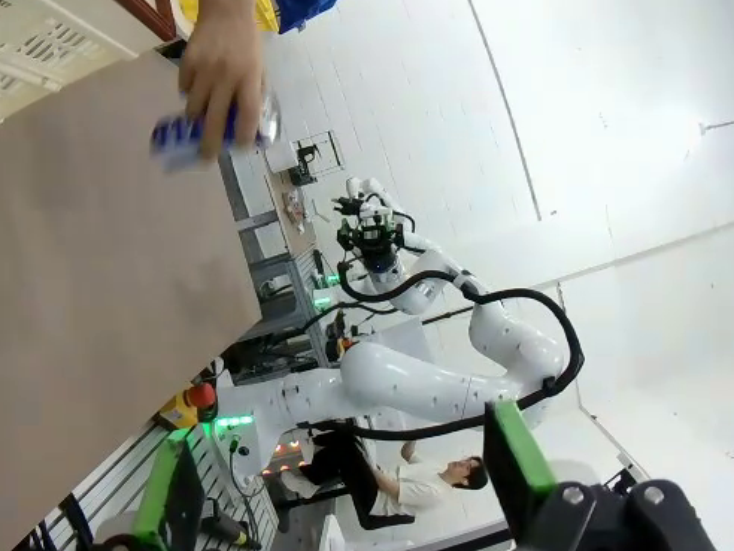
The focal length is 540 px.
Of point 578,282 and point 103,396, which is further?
point 578,282

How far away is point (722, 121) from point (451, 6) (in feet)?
8.836

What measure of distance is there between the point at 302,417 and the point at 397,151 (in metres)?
3.701

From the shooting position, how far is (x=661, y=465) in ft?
11.373

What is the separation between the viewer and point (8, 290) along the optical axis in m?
0.400

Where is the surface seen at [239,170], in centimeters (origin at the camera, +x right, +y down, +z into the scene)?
(-106.7, -88.6, 442.4)

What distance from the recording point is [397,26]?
424.3 centimetres

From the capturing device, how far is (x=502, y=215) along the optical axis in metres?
4.532

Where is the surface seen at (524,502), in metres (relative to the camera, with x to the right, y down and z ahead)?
(0.036, 0.051, 0.112)

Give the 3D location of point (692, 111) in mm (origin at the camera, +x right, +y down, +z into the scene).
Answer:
(2964, -1486, 4138)

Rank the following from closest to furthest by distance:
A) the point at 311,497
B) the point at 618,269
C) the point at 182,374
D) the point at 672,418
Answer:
the point at 182,374, the point at 311,497, the point at 672,418, the point at 618,269

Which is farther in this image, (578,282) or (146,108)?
(578,282)

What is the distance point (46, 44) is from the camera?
32.1 centimetres

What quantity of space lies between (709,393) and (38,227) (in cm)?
502.7

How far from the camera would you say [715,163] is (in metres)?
4.200

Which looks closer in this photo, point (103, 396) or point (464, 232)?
point (103, 396)

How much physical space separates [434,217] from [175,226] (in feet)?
12.627

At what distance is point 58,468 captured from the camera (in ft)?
1.295

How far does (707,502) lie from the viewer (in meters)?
2.872

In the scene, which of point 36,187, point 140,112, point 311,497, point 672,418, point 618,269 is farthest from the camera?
point 618,269

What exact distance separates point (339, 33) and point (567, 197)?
2.388 metres

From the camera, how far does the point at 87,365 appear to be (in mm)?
496

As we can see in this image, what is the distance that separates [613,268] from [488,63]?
2067 millimetres
